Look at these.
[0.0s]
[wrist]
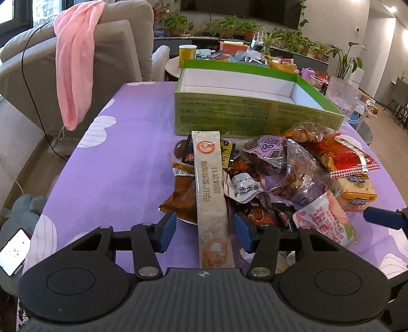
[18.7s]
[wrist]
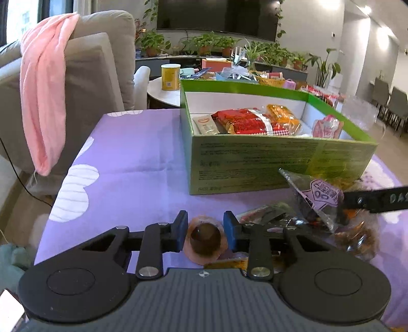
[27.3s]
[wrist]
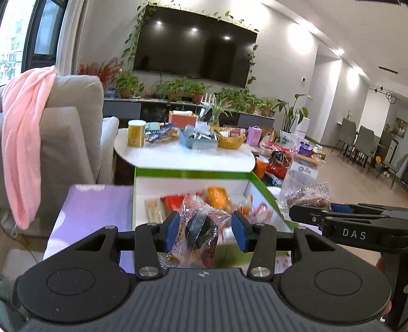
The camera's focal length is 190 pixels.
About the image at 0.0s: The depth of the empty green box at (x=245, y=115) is 252 millimetres.
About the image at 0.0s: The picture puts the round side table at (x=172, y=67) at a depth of 844 millimetres.
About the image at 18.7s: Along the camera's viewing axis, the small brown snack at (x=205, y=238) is 135 millimetres out.
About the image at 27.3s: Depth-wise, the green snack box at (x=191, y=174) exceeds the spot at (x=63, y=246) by 183 millimetres.
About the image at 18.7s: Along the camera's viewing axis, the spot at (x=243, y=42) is 2046 millimetres out.
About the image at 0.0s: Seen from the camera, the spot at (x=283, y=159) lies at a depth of 208 millimetres.
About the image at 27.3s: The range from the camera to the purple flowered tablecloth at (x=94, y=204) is 337 millimetres.
